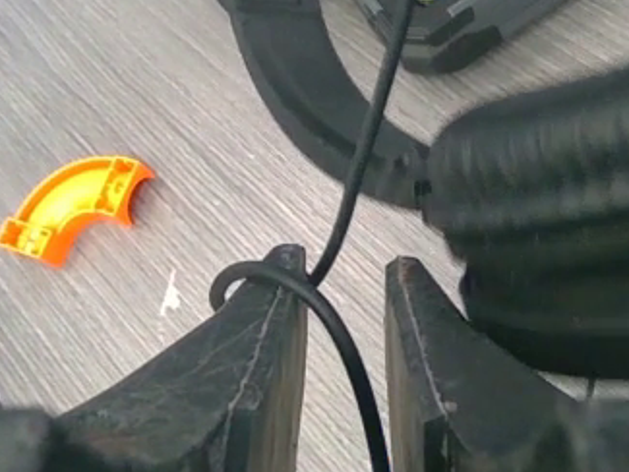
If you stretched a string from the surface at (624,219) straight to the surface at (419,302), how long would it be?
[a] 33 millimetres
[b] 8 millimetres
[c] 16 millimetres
a
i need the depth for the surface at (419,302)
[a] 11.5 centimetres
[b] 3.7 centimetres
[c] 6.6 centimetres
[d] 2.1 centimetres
a
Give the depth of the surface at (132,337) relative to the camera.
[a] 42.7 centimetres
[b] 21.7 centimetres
a
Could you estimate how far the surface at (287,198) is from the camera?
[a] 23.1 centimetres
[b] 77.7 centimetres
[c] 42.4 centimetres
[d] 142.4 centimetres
c
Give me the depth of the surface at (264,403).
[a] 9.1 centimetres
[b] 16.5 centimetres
a
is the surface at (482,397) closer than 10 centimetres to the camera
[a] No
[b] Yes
b
